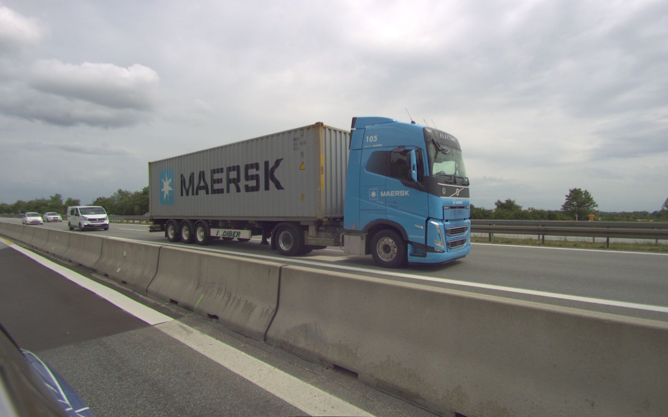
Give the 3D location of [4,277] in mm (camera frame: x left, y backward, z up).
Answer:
(7401, -7906, -1554)

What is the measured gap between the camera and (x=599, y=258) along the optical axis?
32.3 feet

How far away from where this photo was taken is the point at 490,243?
14.3 m

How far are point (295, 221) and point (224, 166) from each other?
4442mm

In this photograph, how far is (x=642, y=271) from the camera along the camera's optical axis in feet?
25.3

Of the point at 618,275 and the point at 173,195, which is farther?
the point at 173,195

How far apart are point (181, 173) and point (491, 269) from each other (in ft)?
43.8

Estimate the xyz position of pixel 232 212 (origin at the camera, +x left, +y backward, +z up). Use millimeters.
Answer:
(3642, -13129, -201)

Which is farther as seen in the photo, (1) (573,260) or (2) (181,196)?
(2) (181,196)

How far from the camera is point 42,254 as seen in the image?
12186 millimetres

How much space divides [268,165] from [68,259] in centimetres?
648

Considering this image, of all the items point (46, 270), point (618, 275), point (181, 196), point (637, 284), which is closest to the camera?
point (637, 284)

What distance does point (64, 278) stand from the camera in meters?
7.67

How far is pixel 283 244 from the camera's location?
11193mm

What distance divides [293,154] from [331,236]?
355cm

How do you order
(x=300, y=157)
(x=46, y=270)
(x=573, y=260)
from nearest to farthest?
(x=46, y=270), (x=573, y=260), (x=300, y=157)

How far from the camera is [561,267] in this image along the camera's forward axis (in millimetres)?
8431

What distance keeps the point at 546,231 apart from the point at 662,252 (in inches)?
129

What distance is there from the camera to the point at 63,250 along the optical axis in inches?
436

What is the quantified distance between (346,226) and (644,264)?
759cm

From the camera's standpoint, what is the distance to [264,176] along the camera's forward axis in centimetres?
1185

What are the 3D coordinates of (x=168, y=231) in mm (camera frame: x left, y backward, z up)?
(7634, -16566, -1148)
